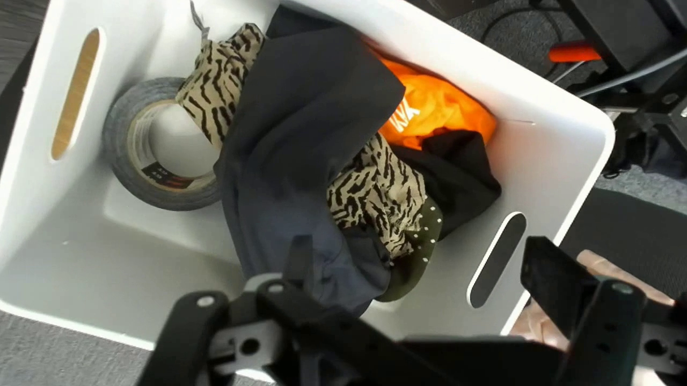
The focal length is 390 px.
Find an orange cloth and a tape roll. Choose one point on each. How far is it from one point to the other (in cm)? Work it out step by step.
Orange cloth: at (457, 110), depth ≈ 38.2 cm
Tape roll: at (123, 145), depth ≈ 34.1 cm
Gap in the image plane ≈ 30.3 cm
Depth gap = 38.2 - 34.1 = 4.1 cm
Distance = sqrt(gap in the image plane^2 + depth gap^2) = sqrt(30.3^2 + 4.1^2) = 30.6 cm
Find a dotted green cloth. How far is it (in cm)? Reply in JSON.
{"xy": [416, 263], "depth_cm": 37.4}
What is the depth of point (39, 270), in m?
0.300
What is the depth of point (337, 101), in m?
0.302
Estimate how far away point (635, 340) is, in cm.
8.7
